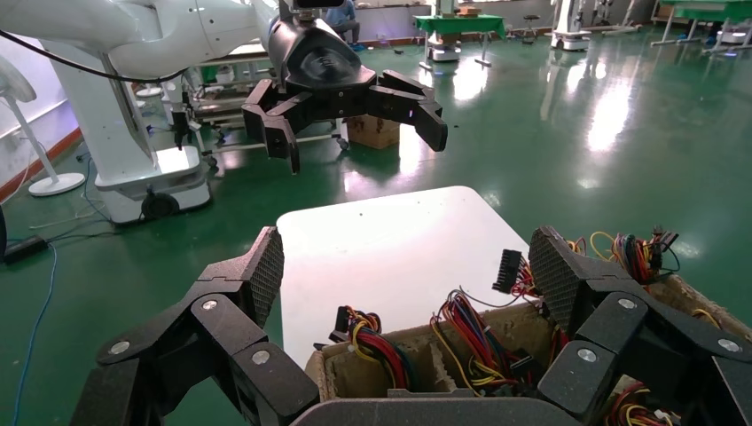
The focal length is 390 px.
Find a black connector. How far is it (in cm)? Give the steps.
Pixel: (510, 256)
Opposite edges: (501, 291), (514, 250)
Size in the image = sqrt((514 - 501)^2 + (291 - 250)^2) = 43 px
True size ≈ 4.7 cm
Distance from the camera = focal length * true size / size in the image = 390 * 4.7 / 43 = 42.6 cm
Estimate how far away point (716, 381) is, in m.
0.08
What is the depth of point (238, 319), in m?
0.09
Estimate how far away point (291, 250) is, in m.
0.85
